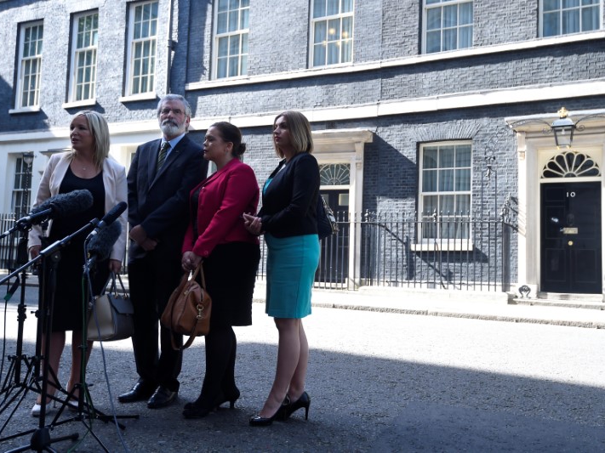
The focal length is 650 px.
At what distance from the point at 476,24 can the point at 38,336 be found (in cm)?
1281

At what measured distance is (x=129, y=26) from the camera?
18.1m

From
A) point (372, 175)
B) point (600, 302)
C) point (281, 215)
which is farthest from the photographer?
point (372, 175)

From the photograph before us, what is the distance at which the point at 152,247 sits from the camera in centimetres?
399

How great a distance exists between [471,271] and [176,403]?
33.3ft

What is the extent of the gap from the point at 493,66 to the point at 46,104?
1302cm

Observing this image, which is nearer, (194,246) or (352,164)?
(194,246)

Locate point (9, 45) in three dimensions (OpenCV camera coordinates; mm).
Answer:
(-9138, -5658, 20079)

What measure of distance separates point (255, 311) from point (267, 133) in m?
6.76

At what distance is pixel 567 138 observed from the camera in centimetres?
1224

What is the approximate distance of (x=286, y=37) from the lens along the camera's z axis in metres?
15.8

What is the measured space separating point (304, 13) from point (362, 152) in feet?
12.7

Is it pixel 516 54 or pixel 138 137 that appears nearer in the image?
pixel 516 54

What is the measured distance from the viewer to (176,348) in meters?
3.81

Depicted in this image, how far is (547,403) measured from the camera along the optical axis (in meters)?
4.45

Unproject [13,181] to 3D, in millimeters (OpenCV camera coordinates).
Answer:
(-8857, -1380, 19692)

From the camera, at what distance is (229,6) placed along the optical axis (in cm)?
1676

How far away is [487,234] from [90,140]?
10609 mm

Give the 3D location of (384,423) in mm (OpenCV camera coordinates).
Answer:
(474, 1145, 3761)

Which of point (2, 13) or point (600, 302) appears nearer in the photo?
point (600, 302)

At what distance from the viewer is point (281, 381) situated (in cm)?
367

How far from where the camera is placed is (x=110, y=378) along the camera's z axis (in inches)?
186

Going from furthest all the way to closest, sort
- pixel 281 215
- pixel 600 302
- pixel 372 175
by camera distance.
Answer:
pixel 372 175 > pixel 600 302 > pixel 281 215
